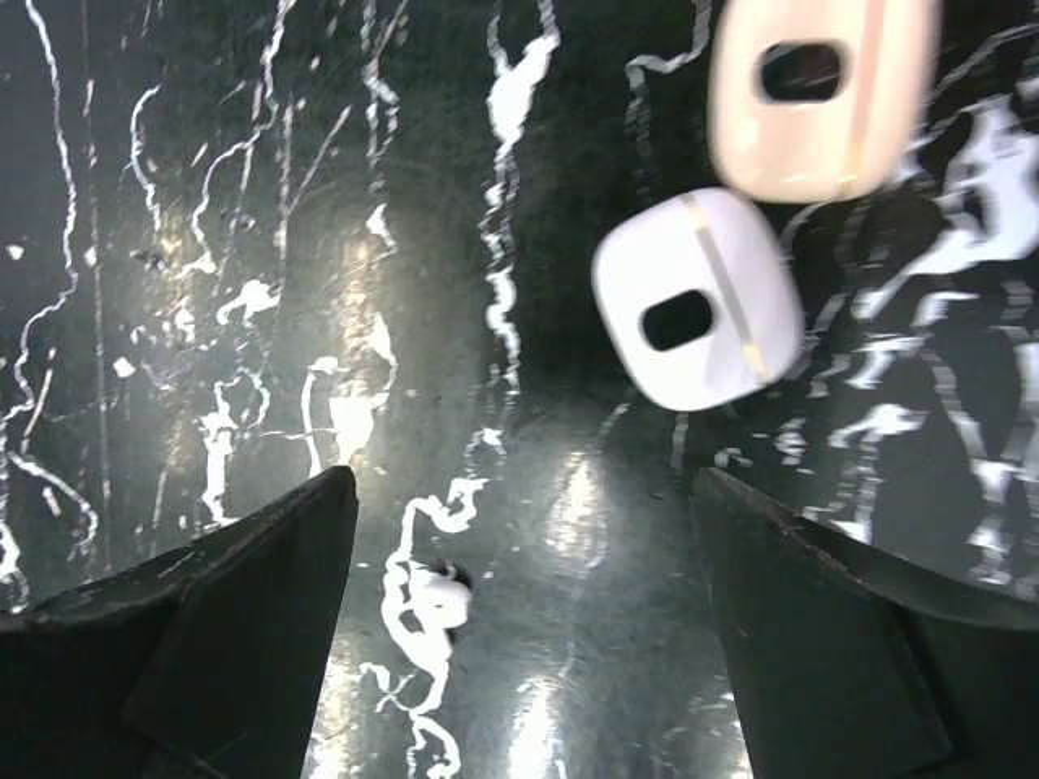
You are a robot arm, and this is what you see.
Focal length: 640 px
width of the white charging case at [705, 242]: 4.6 cm.
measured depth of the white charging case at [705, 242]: 15.1 cm.
